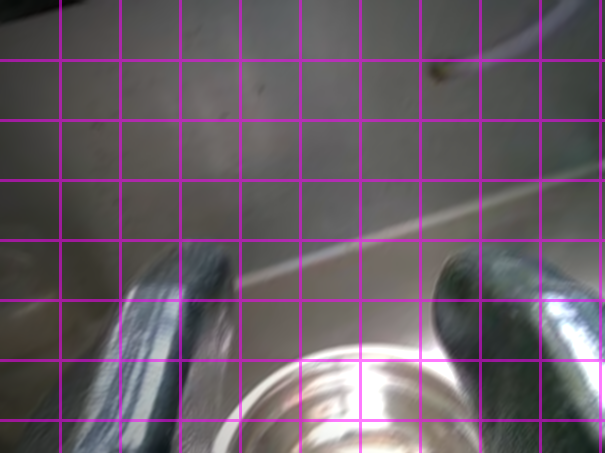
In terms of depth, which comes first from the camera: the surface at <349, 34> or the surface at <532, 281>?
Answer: The surface at <532, 281> is closest.
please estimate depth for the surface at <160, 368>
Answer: 6.3 centimetres from the camera.
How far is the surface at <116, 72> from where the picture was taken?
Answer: Estimated at 33.5 centimetres.
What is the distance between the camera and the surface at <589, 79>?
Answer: That's 42.7 centimetres.
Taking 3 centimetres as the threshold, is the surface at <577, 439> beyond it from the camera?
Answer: Yep.
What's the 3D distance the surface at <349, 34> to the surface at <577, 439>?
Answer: 32.7 centimetres
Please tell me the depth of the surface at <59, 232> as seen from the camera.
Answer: That's 37.7 centimetres.
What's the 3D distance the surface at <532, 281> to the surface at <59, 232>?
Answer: ~34.6 centimetres
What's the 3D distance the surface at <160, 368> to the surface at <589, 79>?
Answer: Around 43.4 centimetres.
